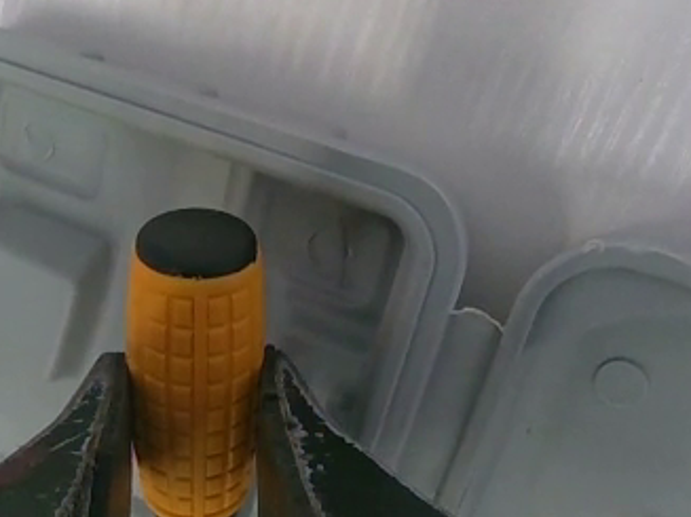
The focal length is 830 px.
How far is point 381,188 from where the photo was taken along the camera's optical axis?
13.5cm

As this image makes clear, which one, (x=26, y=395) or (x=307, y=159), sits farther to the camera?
(x=26, y=395)

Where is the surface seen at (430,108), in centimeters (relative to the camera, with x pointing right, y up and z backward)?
(1.4, 2.6, -14.5)

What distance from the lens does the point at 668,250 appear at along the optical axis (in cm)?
13.8

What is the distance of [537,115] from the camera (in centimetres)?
14.0

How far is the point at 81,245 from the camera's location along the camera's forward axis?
173 millimetres

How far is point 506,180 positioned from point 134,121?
67 mm

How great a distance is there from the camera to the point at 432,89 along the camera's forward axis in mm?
144

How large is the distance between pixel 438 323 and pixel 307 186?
31 millimetres

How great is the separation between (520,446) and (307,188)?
5.9 cm

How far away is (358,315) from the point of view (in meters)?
0.158

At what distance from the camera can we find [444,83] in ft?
0.469

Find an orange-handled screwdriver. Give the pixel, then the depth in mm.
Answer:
(197, 357), 122 mm

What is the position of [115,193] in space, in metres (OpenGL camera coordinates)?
(-0.049, 0.014, -0.170)

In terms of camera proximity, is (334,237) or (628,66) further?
(334,237)

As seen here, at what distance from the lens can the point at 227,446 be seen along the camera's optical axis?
0.444ft

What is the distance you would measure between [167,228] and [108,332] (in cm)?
6.4
